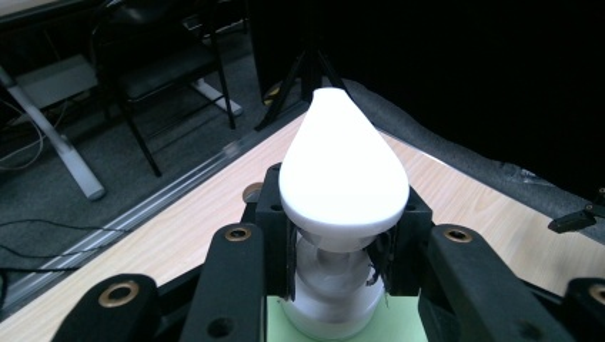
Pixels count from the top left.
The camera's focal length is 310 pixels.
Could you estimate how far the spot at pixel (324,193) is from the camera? Somewhere near 3.0 in.
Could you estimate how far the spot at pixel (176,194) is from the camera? Somewhere near 51.4 in.
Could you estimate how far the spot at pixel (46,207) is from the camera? Somewhere near 50.4 in.
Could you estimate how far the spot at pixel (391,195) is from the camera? Somewhere near 3.0 in.
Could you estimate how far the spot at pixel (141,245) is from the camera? Somewhere near 16.9 in.
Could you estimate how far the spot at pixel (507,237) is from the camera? Somewhere near 16.6 in.
